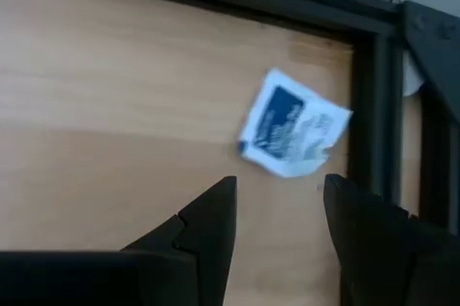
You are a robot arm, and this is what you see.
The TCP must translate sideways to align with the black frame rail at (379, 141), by 5.6 cm right.
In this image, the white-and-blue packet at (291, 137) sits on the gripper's right.
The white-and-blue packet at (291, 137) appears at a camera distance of 15.7 cm.
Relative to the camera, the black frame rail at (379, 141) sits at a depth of 16.1 cm.
